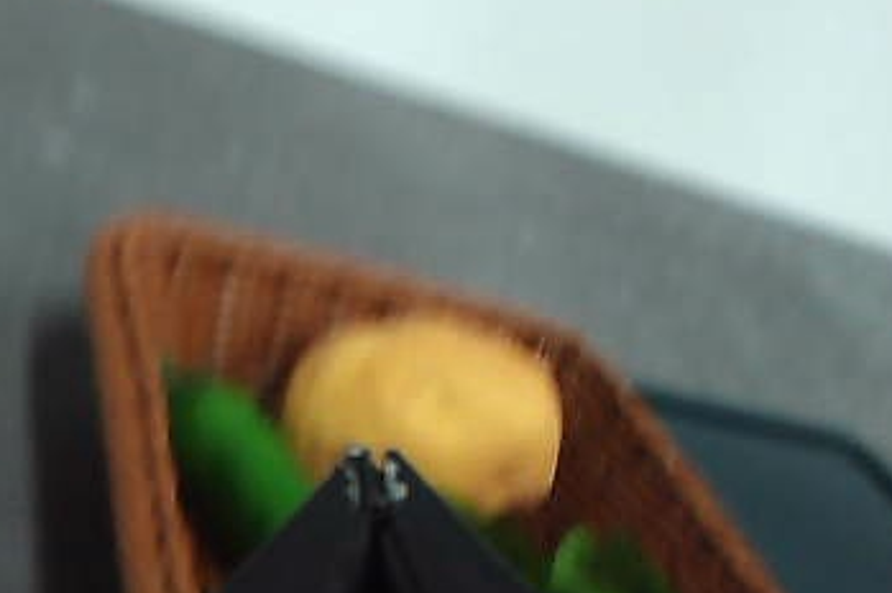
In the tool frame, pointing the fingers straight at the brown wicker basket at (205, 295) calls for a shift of 54 millimeters left and 70 millimeters down.
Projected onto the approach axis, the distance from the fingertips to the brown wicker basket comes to 229 millimeters.
